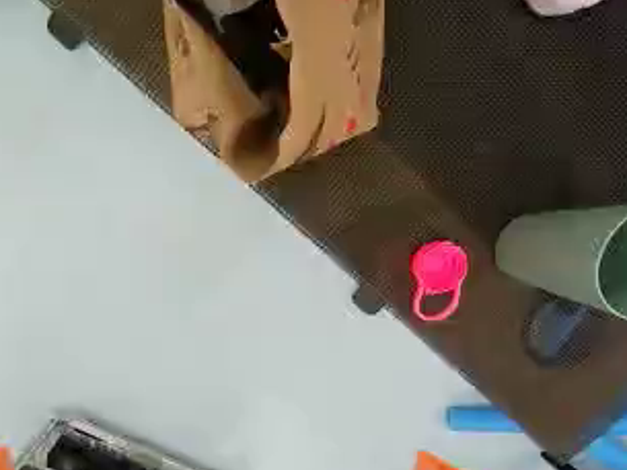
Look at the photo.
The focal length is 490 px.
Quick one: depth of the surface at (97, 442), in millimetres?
1048 millimetres

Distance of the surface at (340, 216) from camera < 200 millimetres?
no

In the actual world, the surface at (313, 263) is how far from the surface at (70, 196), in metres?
0.592 metres

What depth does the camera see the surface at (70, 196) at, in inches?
43.5 inches

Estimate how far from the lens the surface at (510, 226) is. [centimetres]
58.2 centimetres

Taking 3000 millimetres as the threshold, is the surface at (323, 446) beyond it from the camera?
no

